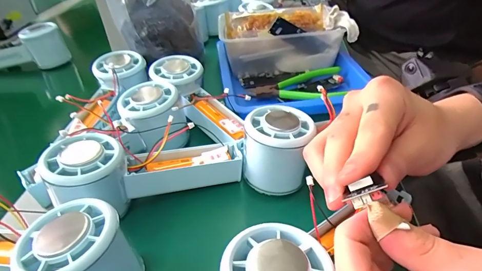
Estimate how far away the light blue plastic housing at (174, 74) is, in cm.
35.5
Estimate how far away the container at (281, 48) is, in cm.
43.9
